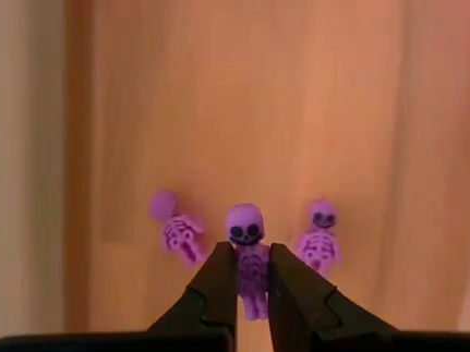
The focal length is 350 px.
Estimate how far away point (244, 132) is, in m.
0.151
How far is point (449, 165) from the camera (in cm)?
14.2
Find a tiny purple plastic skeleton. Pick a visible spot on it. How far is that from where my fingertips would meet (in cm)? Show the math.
Where the fingertips would meet: at (252, 261), depth ~ 11.0 cm
Tiny purple plastic skeleton: at (244, 218), depth ~ 10.2 cm
Forward = object depth - fingertip depth = 10.2 - 11.0 = -0.8 cm
Right of the fingertips ~ -0.3 cm
Down from the fingertips ~ -1.4 cm
Straight-line distance = sqrt(forward**2 + right**2 + down**2) = sqrt((-0.8)**2 + (-0.3)**2 + (-1.4)**2) = 1.6 cm
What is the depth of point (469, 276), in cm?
14.7
